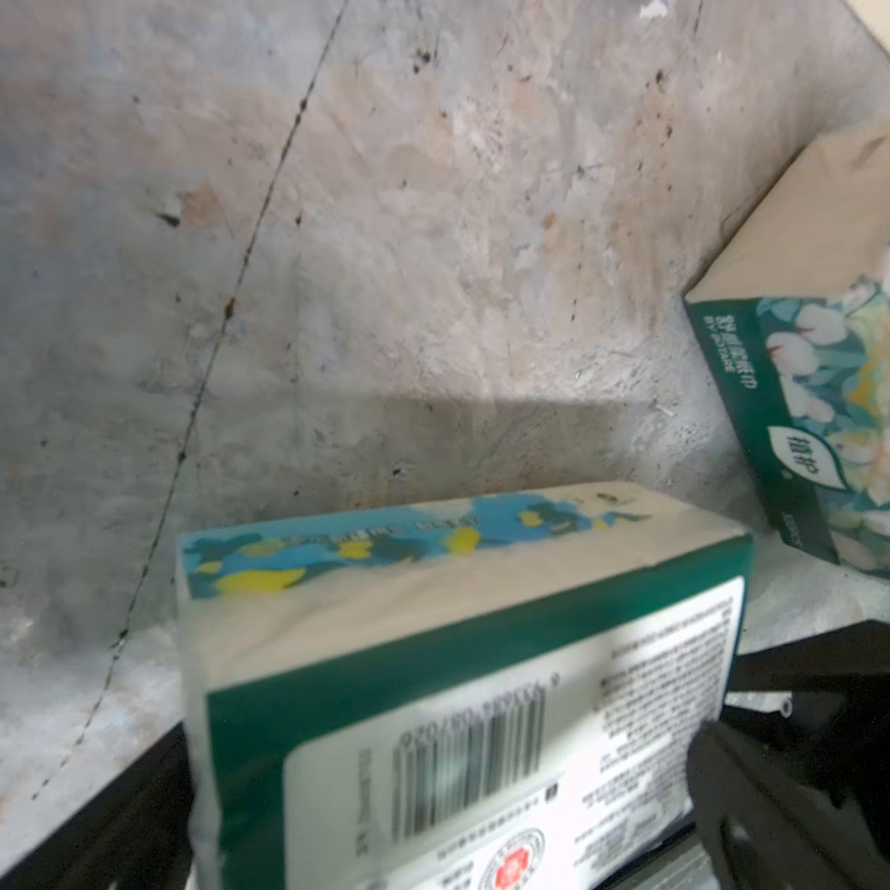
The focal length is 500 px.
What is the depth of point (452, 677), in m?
0.086
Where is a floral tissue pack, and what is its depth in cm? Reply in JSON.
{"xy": [848, 310], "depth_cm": 13.9}
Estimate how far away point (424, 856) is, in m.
0.090
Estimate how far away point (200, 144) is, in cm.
10.3
